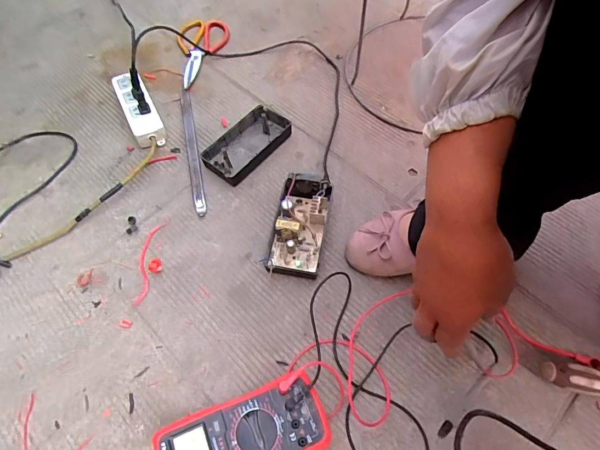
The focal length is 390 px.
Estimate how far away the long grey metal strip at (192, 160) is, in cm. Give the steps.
Opposite edges: (184, 89), (201, 217)
True span ≈ 22.5 cm
Span in the image = √((201 − 184)² + (217 − 89)²) = 129 px
Distance = focal length × true span / span in the image = 390 × 22.5 / 129 = 68.0 cm
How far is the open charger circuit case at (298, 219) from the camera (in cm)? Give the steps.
Opposite edges: (310, 173), (290, 275)
True span ≈ 15.3 cm
Span in the image = √((310 − 290)² + (275 − 173)²) = 104 px
Distance = focal length × true span / span in the image = 390 × 15.3 / 104 = 57.4 cm
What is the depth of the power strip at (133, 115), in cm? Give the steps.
Opposite edges: (127, 72), (161, 147)
True span ≈ 15.0 cm
Span in the image = √((161 − 127)² + (147 − 72)²) = 82 px
Distance = focal length × true span / span in the image = 390 × 15.0 / 82 = 71.3 cm
